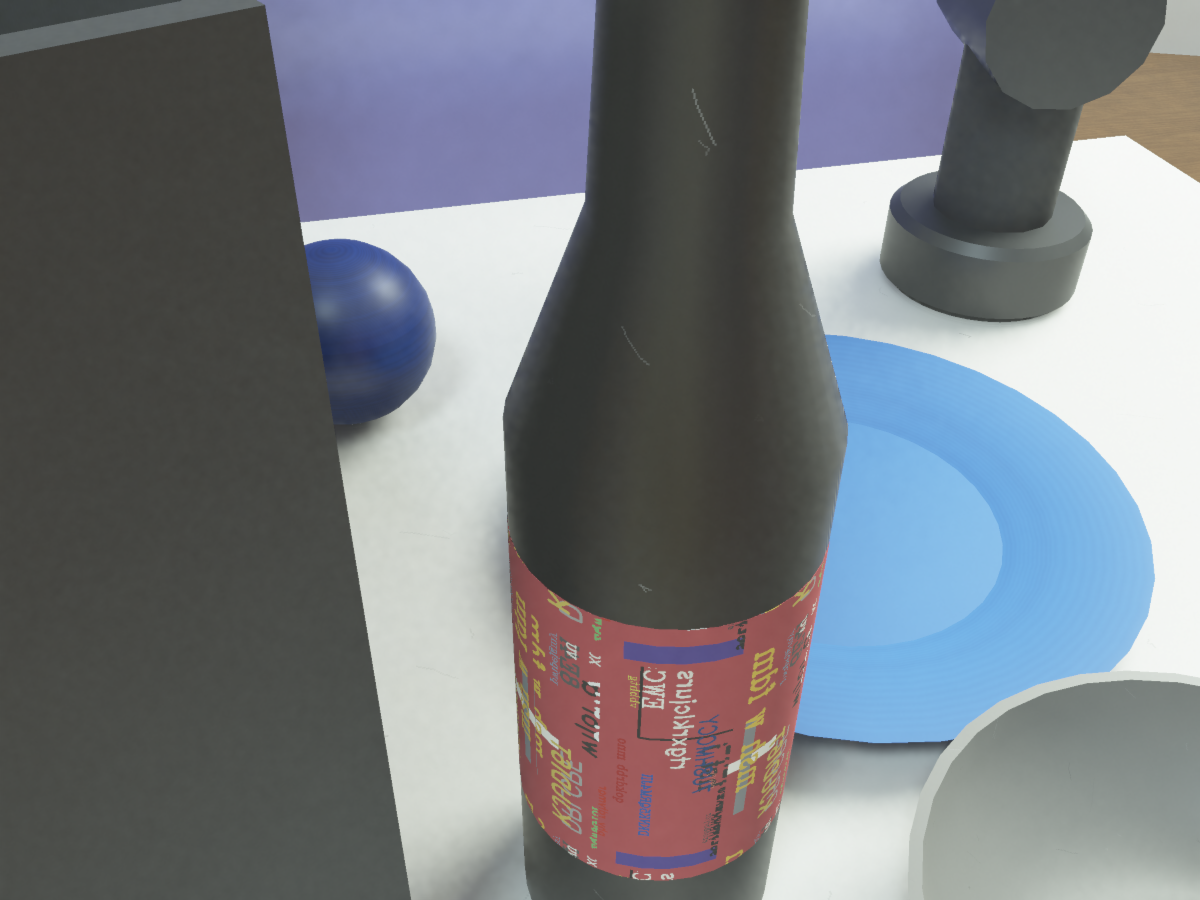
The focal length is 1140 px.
Measured from the camera, the farther of the surface at [18, 213] and the surface at [1024, 574] is the surface at [1024, 574].
As far as I can tell, the surface at [442, 345] is 46.8cm from the camera.
Comparing the surface at [423, 204] and the ball near [369, 328], the more distant object is the surface at [423, 204].
Relative to the surface at [205, 877], the surface at [1141, 745] is further back by 11.7cm.
The surface at [345, 455] lies at roughly 41.1cm from the camera.
